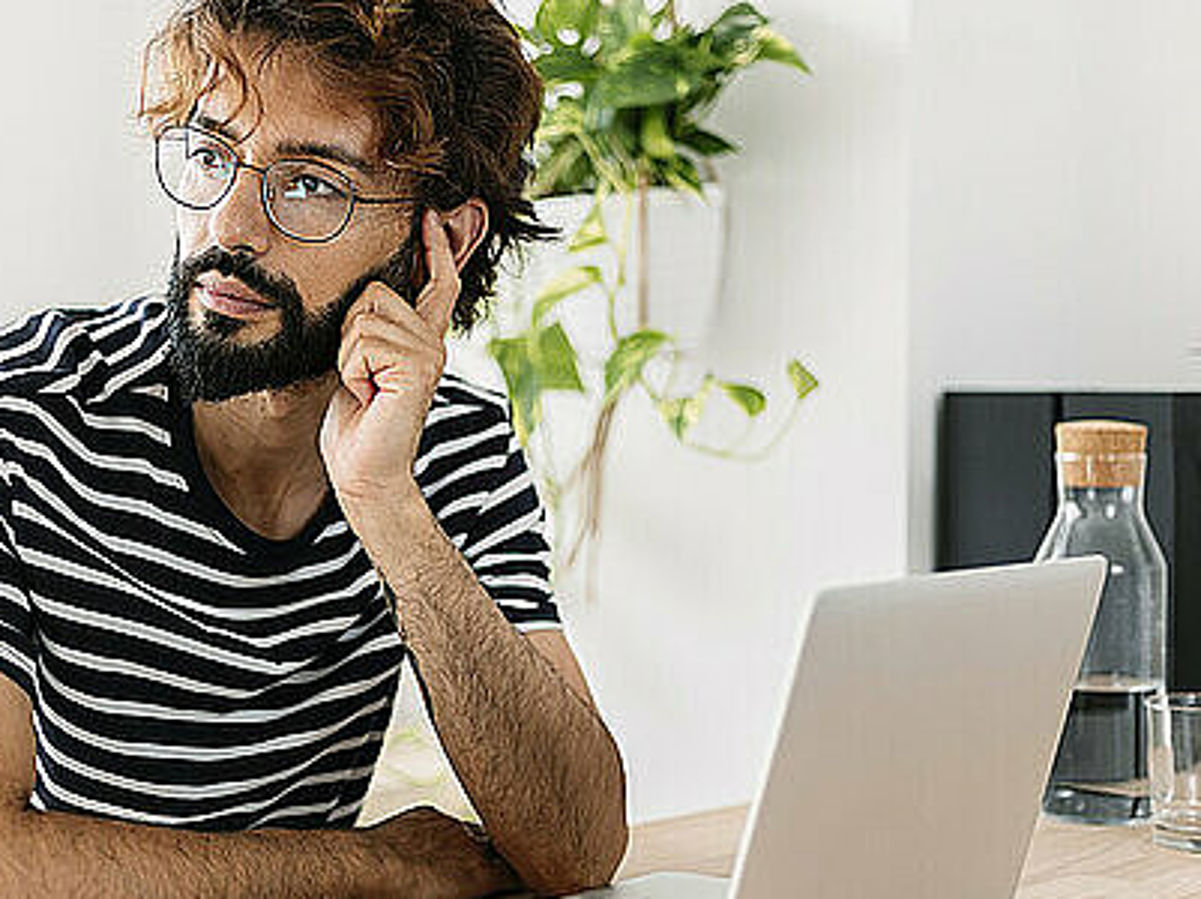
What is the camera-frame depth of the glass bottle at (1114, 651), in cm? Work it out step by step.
Opposite edges: (1101, 419), (1101, 823)
Physical size across the view ≈ 28.9 cm
Size in pixels = 823 - 419 = 404 px
Focal length ≈ 4220 px
Depth = focal length · physical size / size in pixels = 4220 · 28.9 / 404 = 301.9 cm
